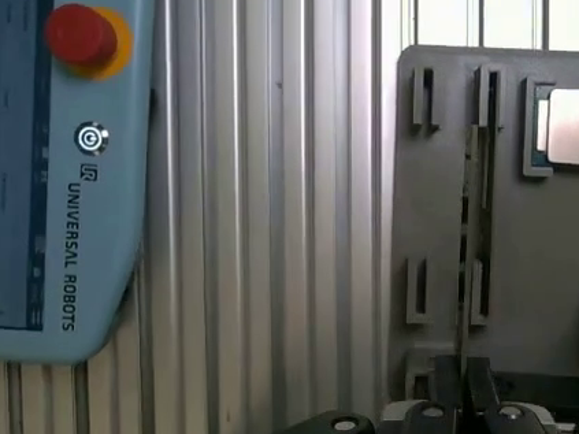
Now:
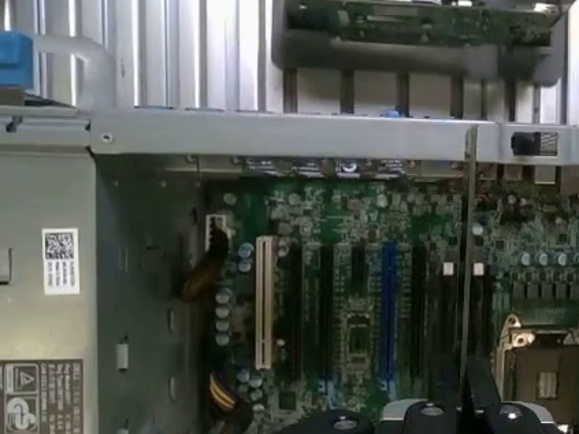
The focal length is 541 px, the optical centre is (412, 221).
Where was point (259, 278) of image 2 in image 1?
out of view
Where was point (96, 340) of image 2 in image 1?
out of view
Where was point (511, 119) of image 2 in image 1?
out of view
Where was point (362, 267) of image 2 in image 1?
out of view
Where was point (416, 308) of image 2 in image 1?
out of view
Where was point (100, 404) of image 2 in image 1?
out of view
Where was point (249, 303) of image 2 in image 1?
out of view
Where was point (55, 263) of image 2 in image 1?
out of view
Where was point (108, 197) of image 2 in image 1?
out of view
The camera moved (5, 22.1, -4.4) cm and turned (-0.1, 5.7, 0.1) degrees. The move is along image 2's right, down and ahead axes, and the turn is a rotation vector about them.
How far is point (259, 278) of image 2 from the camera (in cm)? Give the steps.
Same point in image 1: out of view, so can't triangulate
Depth by eye ≈ 34.9 cm
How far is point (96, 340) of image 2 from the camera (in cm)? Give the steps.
Same point in image 1: out of view, so can't triangulate
Depth by eye ≈ 21.0 cm
